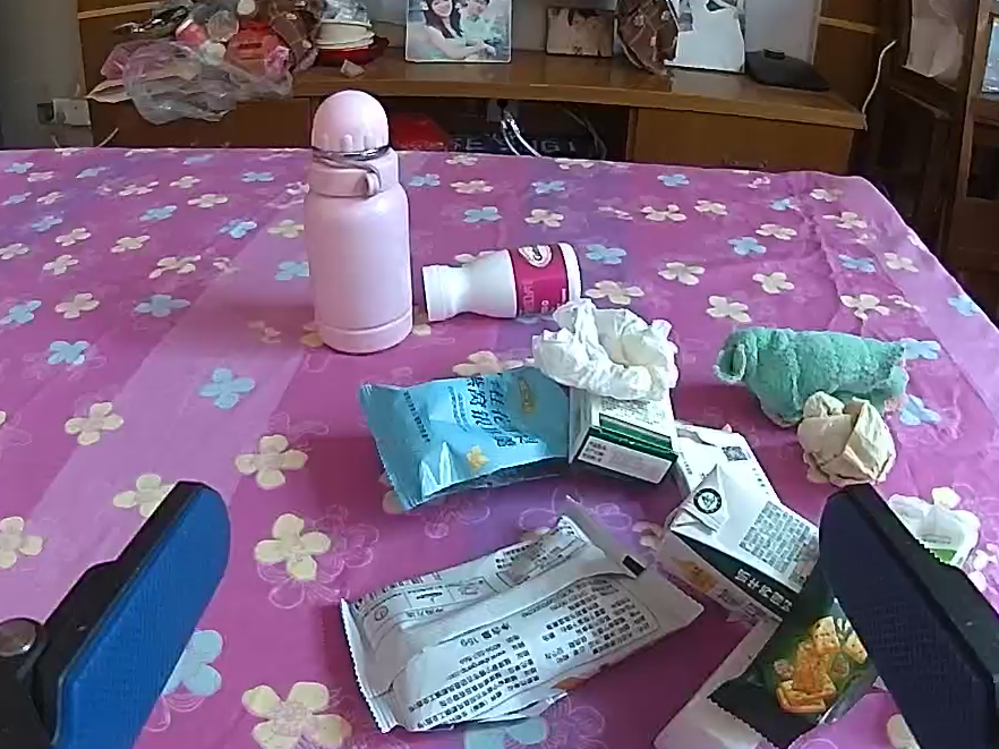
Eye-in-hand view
[request] Viewing this photo on a small screen that starts at the top and scrolls down, which of the blue packet at (498,430) or the small white bottle at (511,281) comes into view last?
A) the small white bottle B) the blue packet
[reply] B
[request] Were this image turned on its side clockwise, would the small white bottle at (511,281) be shown above or below the pink bottle at (360,271)?
A) above B) below
[reply] B
